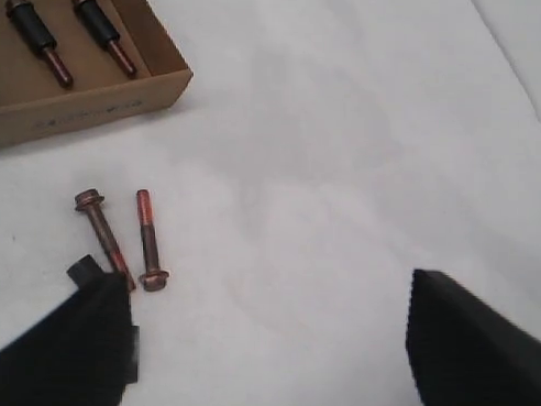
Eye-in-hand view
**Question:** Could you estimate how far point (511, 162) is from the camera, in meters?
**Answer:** About 0.637 m from the camera.

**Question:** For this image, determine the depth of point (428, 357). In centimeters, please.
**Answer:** Point (428, 357) sits about 10.9 cm away.

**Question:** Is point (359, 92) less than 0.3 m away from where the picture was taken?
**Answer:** No

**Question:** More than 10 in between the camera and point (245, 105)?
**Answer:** Yes

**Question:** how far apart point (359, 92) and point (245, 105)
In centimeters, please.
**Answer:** Roughly 14.0 cm in a straight line.

